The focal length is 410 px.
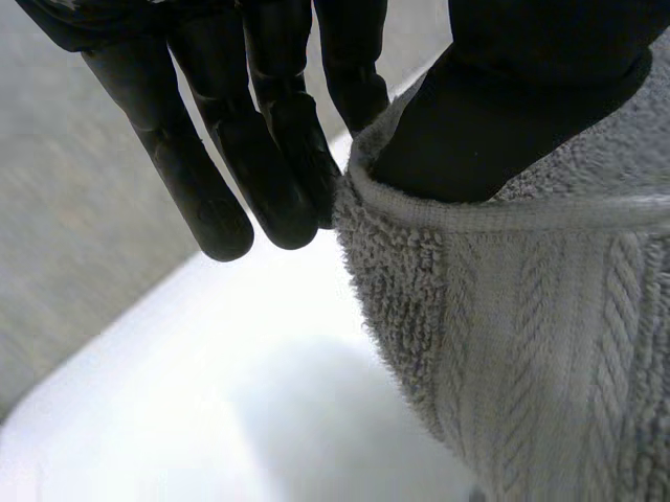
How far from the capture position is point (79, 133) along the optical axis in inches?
20.82

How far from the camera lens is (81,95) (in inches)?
20.49

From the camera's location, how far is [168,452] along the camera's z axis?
0.378 metres

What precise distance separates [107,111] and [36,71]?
0.270ft

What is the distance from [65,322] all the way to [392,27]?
2.358ft

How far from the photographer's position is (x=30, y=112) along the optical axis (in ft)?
1.635

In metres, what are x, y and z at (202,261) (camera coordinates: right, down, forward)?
(-0.209, 0.012, 0.642)

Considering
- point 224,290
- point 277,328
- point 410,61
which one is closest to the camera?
point 277,328

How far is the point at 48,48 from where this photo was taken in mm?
492

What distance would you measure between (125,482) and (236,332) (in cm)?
17.2

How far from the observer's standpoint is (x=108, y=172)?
0.558 meters

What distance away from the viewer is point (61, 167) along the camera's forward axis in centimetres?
52.8

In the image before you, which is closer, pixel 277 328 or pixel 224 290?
pixel 277 328

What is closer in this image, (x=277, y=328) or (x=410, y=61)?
(x=277, y=328)

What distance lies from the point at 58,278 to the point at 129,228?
113 millimetres

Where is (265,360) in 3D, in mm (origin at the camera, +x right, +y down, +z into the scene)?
(-70, 105, 406)

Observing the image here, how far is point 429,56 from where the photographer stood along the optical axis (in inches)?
31.46
